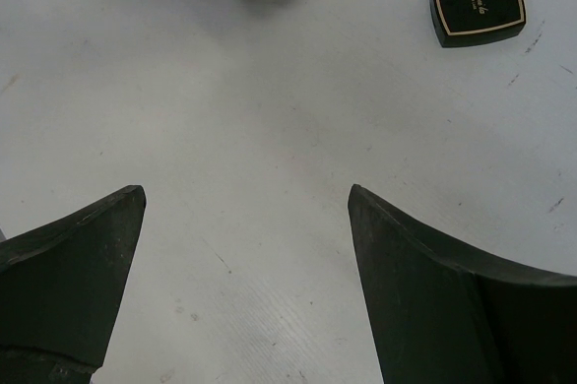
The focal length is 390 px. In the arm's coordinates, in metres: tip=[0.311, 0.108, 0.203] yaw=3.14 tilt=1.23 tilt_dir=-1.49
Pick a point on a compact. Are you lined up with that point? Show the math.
Compact: at (477, 3)
Spot straight below the gripper: (307, 245)
Offset right in the image ≈ 0.153 m
Offset up in the image ≈ 0.192 m
Image right, in the arm's axes = (cos(yaw), sin(yaw)) = (cos(3.14), sin(3.14)) = (-1.000, 0.002)
Image up, in the arm's axes = (-sin(yaw), cos(yaw)) = (-0.002, -1.000)
Move = offset right × image right + offset up × image up = 0.153 × (-1.000, 0.002) + 0.192 × (-0.002, -1.000) = (-0.153, -0.192) m
Target = tip + move = (0.311, 0.108) + (-0.153, -0.192) = (0.158, -0.084) m
Distance to move = √((-0.153)² + (-0.192)²) = 0.246 m
Lined up (within 0.02 m)? 0.246 ≥ 0.02, so no
